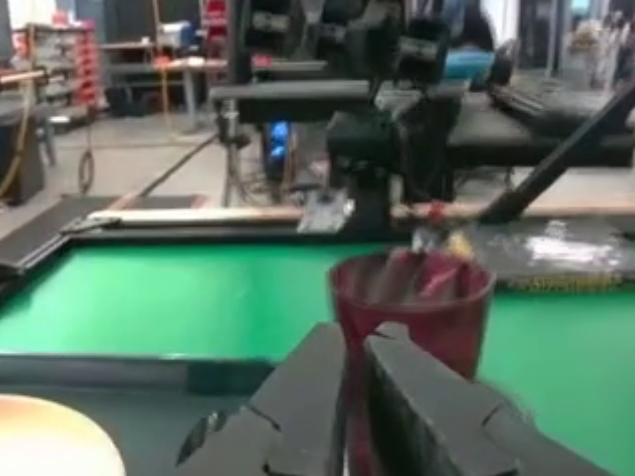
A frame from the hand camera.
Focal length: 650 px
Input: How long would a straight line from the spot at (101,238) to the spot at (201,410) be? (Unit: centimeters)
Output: Around 40.3 cm.
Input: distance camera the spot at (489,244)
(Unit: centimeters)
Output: Around 67.6 cm.
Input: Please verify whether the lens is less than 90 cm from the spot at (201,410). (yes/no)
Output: Yes.
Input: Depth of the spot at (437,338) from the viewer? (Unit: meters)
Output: Around 0.323 m.
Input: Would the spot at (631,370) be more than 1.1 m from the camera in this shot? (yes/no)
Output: No.
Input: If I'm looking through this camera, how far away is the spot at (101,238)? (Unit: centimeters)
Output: Around 75.7 cm.
